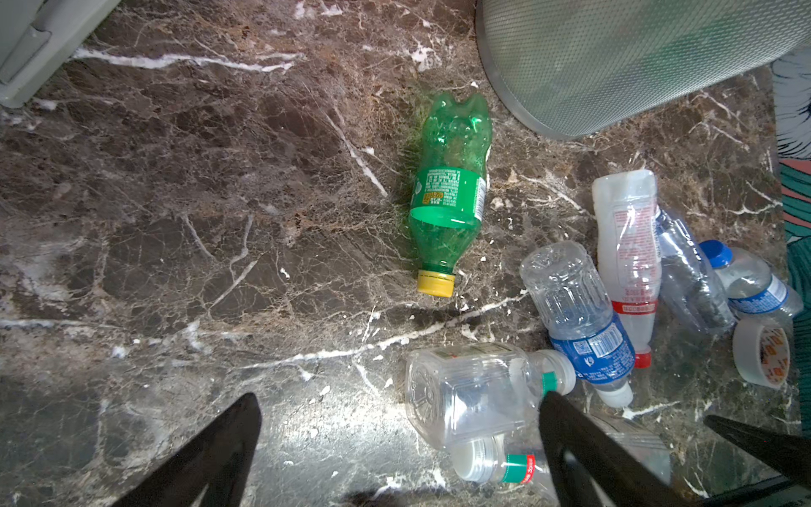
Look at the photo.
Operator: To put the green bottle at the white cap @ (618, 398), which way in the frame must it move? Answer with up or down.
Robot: down
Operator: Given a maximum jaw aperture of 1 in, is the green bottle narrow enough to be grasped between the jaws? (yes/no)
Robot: no
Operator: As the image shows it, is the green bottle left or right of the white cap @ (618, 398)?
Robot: left
